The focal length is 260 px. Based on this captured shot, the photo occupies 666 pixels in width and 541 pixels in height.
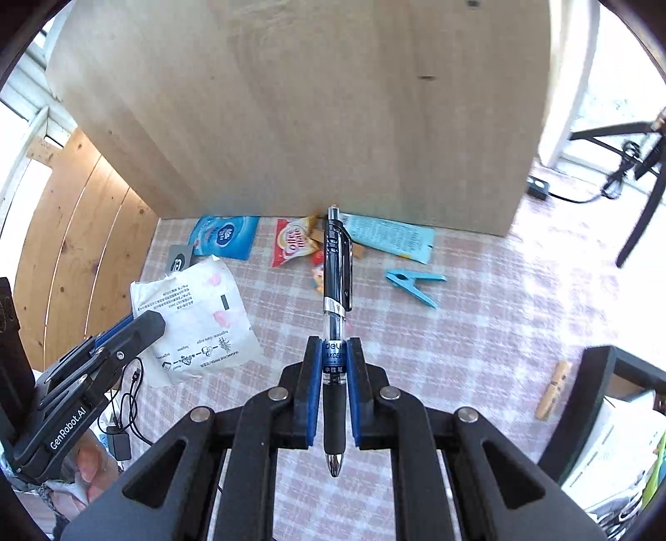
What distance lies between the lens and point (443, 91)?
117 mm

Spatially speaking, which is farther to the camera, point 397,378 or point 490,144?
point 397,378

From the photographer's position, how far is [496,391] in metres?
0.17

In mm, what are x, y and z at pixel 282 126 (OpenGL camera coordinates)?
(-41, 123, -179)

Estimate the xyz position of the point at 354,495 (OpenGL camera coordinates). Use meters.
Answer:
(0.020, -0.204, -0.175)

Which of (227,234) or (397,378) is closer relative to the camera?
(397,378)

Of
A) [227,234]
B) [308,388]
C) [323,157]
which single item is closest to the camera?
[308,388]

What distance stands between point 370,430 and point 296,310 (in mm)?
195

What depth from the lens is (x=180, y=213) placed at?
361 millimetres

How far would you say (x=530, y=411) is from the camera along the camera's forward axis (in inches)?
6.06

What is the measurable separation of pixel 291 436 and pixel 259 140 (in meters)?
0.22

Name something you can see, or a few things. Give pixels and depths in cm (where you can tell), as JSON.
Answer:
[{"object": "pale blue tube", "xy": [388, 238], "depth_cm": 24.6}, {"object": "black box", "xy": [603, 374]}, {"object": "wooden peg", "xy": [552, 389]}, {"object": "black pen", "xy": [336, 258]}, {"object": "blue clothes peg", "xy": [410, 284], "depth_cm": 22.3}]

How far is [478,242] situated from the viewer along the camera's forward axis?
0.707 ft

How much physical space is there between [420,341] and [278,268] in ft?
0.54

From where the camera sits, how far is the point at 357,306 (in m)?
0.23

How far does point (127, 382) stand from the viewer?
0.989ft

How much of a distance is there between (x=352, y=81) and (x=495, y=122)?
99mm

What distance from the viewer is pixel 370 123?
16.0 centimetres
